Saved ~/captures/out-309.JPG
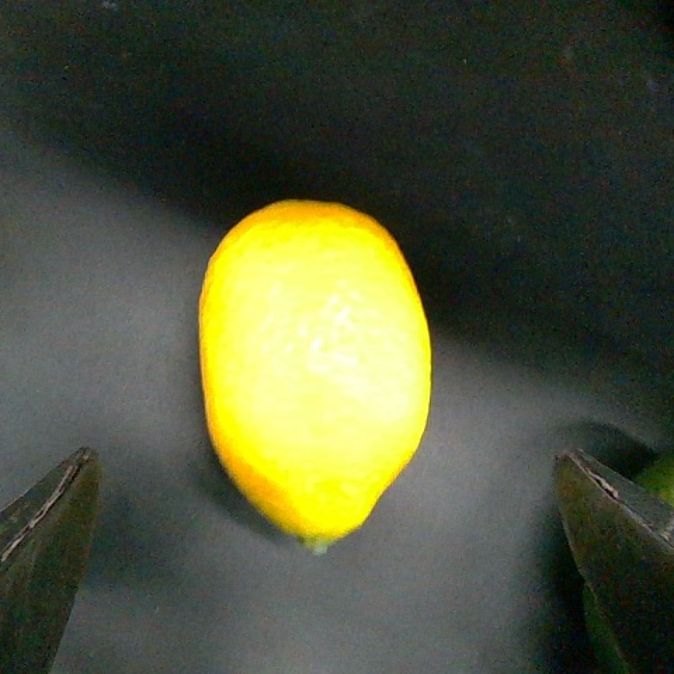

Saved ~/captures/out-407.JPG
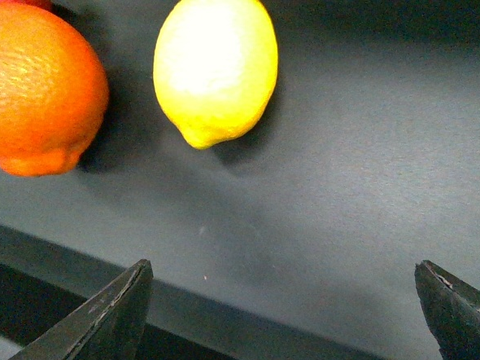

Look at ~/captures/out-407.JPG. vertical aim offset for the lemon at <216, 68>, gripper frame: 4.8 centimeters up
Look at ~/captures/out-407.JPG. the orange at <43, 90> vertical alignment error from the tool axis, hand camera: 3.7 centimeters up
